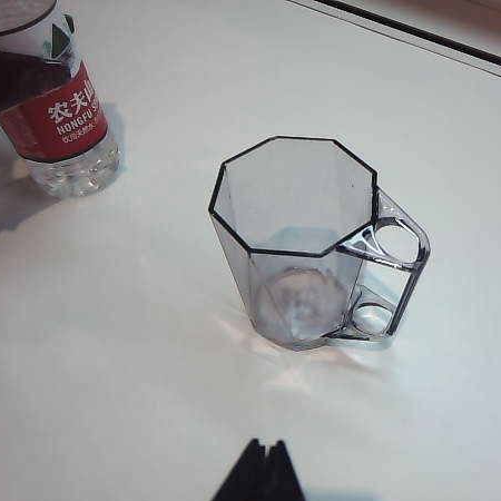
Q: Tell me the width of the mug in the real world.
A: 8.8 centimeters
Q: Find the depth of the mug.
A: 28.8 centimeters
